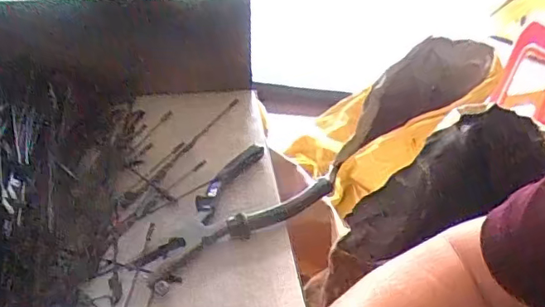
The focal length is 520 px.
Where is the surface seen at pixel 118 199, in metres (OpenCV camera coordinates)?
(-0.129, 0.039, 0.439)

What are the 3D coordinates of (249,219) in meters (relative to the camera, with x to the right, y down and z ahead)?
(-0.018, 0.052, 0.417)

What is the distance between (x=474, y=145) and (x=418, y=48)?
0.273 meters

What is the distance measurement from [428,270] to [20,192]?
0.953 ft

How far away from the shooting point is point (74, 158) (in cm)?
44.4

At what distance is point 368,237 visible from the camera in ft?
1.898

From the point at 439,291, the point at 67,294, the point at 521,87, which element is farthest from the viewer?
the point at 521,87

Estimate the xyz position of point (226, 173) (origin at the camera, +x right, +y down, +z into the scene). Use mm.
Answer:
(-41, 18, 466)

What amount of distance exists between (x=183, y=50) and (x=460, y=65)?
0.522 m

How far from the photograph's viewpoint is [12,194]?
0.380 metres

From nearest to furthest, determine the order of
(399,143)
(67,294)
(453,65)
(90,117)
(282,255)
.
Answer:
1. (67,294)
2. (282,255)
3. (90,117)
4. (399,143)
5. (453,65)

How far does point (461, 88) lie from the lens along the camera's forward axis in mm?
1029

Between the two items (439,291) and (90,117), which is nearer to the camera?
(439,291)

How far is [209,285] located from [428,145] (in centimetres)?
38.2

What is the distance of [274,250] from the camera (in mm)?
408

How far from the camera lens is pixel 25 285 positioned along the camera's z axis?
35.6 centimetres

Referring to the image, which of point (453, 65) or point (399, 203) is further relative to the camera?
point (453, 65)

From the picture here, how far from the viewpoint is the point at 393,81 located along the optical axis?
0.938m

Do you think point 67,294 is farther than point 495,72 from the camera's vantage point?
No

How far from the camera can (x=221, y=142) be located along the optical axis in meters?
0.517

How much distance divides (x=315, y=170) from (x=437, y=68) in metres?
0.294

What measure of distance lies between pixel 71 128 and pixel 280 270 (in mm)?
231

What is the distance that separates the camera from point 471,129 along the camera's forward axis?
752mm
